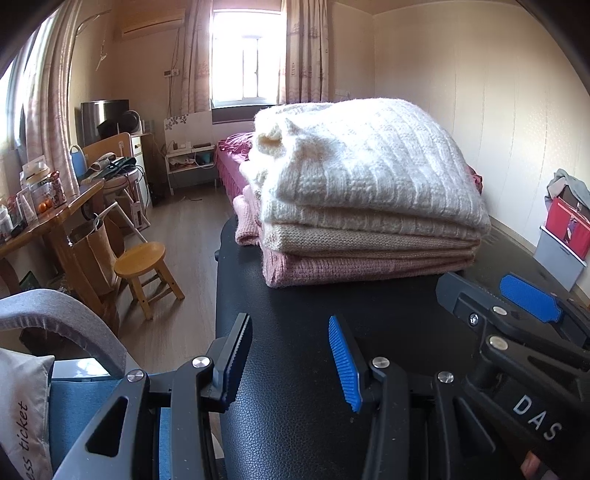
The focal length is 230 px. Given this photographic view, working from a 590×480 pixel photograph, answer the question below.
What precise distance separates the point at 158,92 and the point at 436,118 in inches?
117.25

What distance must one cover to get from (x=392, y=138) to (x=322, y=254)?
126 mm

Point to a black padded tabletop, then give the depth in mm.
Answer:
(295,424), 105 mm

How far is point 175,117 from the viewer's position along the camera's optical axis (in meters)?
1.70

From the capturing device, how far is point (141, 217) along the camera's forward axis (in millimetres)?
1271

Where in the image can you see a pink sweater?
(350, 267)

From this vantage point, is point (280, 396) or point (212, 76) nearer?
point (280, 396)

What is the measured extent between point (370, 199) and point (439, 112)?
109.27 inches

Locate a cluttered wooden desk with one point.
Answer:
(44, 225)

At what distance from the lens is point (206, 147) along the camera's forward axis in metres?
1.87

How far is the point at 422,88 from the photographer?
5.800ft

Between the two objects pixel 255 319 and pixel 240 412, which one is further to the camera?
pixel 255 319

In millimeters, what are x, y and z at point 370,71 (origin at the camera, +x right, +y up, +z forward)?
(1133, 2643, 2243)

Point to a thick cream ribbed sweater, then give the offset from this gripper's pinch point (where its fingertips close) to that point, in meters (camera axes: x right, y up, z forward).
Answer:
[368,173], offset (0.052, 0.091, 0.004)

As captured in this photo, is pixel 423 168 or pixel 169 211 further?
pixel 169 211

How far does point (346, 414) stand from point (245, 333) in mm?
80

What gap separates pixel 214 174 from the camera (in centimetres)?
197.4

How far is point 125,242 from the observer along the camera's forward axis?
1.18 metres

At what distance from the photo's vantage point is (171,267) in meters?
1.02

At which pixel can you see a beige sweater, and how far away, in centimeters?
(354, 238), 15.9 centimeters

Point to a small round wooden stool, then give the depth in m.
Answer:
[141, 262], 0.691 m

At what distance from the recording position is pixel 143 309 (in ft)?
2.38

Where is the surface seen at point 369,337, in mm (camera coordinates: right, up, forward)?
(60, -58, 156)
